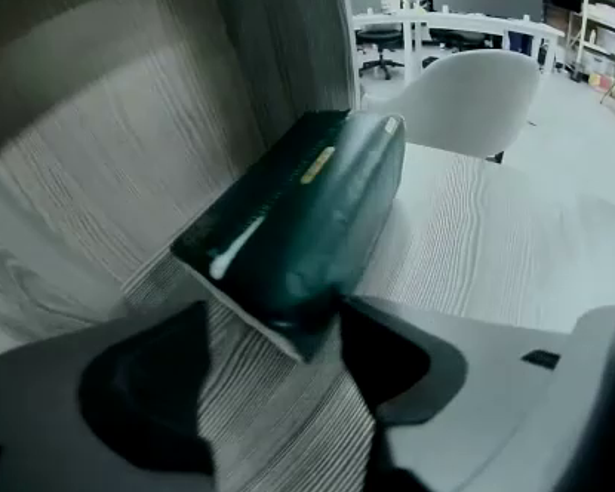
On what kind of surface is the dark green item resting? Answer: It is resting on a pale surface with a wood-grain pattern.
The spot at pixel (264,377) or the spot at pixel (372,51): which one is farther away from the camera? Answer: spot at pixel (372,51)
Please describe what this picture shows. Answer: The picture shows a gripper's two jaws close to a dark green, glossy package on a wood-grained surface, with a pale chair and a white table in the background.
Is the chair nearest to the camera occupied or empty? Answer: The nearest chair is empty.
